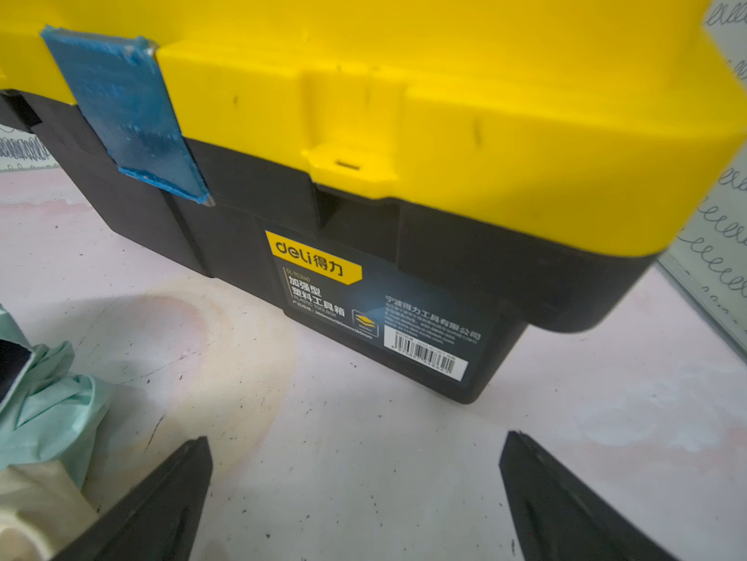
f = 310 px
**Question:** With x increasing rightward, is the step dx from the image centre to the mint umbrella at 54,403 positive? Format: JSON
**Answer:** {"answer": "no"}

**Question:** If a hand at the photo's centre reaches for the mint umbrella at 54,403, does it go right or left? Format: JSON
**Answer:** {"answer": "left"}

